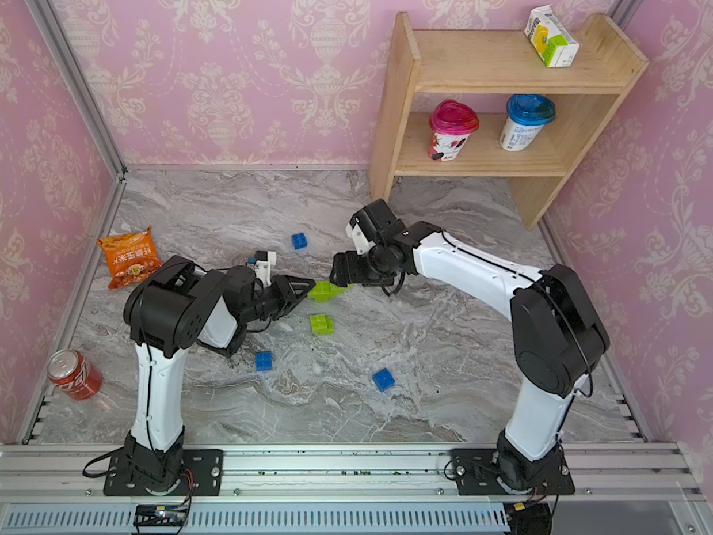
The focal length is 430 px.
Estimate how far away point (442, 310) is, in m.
0.95
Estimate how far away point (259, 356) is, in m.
0.88
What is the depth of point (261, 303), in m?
0.87
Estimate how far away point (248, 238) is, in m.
1.07
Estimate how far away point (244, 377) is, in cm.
86.3
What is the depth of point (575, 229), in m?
1.09
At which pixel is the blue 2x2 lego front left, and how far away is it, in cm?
(265, 362), 86.2 cm
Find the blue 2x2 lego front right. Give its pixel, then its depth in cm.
(383, 380), 83.8 cm
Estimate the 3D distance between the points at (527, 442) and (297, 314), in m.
0.48
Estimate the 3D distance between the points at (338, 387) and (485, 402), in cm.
28.9
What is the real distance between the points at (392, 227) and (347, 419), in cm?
38.1
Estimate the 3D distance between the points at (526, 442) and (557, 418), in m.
0.09
